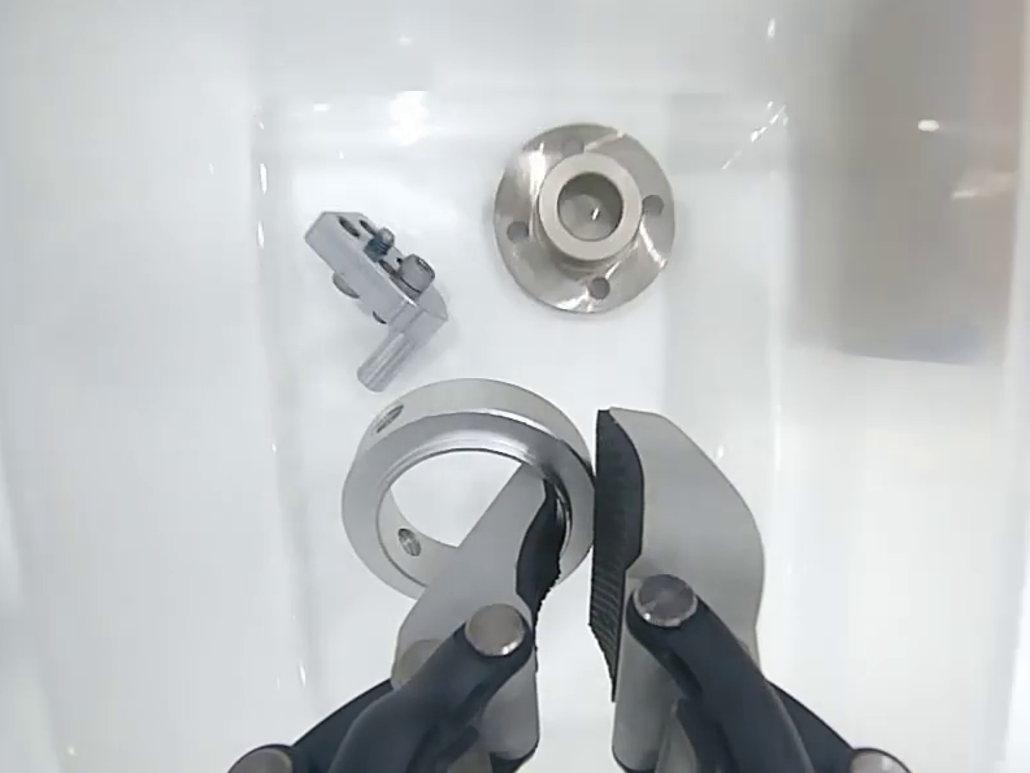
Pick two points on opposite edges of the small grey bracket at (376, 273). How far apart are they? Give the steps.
Actual size ≈ 4.5 cm
Endpoints: (354, 213), (408, 358)
Size in the image = √((408 - 354)² + (358 - 213)²) = 155 px
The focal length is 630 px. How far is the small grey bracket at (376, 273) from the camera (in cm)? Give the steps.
Distance = focal length × actual size / size in the image = 630 × 4.5 / 155 = 18.3 cm
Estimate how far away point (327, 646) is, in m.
0.210
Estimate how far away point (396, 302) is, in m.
0.180
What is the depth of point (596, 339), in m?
0.206
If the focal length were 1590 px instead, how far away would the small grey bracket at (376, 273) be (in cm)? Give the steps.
Distance = focal length × actual size / size in the image = 1590 × 4.5 / 155 = 46.2 cm
